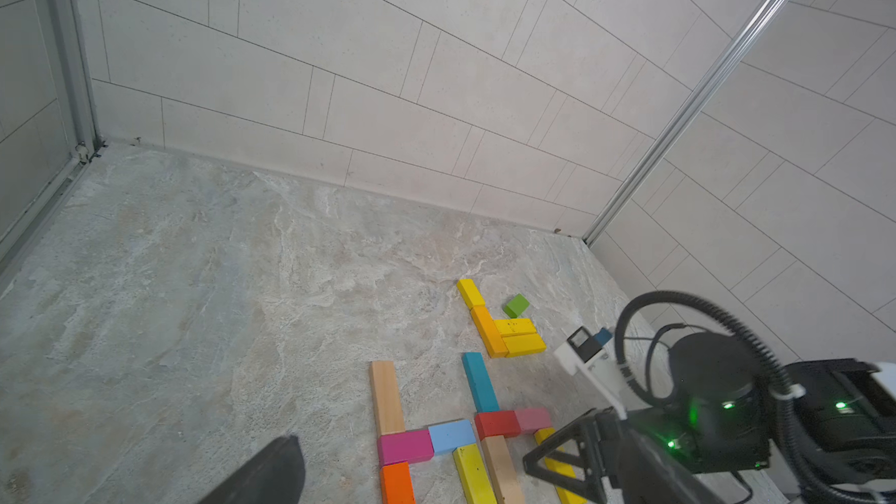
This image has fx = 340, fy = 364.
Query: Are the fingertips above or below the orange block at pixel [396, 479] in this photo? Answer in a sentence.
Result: In the photo, the fingertips are above the orange block at pixel [396, 479].
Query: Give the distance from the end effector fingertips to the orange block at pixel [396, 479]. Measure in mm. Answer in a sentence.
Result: From the end effector fingertips to the orange block at pixel [396, 479] it is 305 mm.
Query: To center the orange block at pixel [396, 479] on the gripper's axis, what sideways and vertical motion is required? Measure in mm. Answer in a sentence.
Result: The in-plane displacement from the gripper axis to the orange block at pixel [396, 479] amounts to 66 mm to the left and 257 mm down.
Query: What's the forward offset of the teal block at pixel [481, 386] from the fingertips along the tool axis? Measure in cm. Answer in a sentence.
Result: To be level with the teal block at pixel [481, 386], the gripper must still advance 29.0 cm.
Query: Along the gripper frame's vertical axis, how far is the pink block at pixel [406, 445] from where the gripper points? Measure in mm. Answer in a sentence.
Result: The gripper's vertical error to the pink block at pixel [406, 445], expressed in its own frame, is 257 mm down.
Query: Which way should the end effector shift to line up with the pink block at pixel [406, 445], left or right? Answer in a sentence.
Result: To line up with the pink block at pixel [406, 445], the gripper must shift left.
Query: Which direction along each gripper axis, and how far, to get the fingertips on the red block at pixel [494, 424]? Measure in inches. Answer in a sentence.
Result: The fingertips will meet the red block at pixel [494, 424] after a gripper-frame move of 1.7 in to the right, 11.9 in down and 9.6 in forward.
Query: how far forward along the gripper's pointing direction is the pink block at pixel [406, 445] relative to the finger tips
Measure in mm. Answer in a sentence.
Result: The forward offset of the pink block at pixel [406, 445] from the gripper's fingertips along the tool axis is 183 mm.
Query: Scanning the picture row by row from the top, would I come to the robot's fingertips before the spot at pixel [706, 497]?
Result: Yes.
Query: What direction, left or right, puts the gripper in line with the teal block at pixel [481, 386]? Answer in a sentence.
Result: The teal block at pixel [481, 386] lies to the gripper's right.
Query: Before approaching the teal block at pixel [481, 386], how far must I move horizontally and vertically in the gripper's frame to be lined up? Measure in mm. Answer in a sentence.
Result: The alignment correction needed for the teal block at pixel [481, 386] in gripper coordinates is 27 mm to the right and 287 mm down.
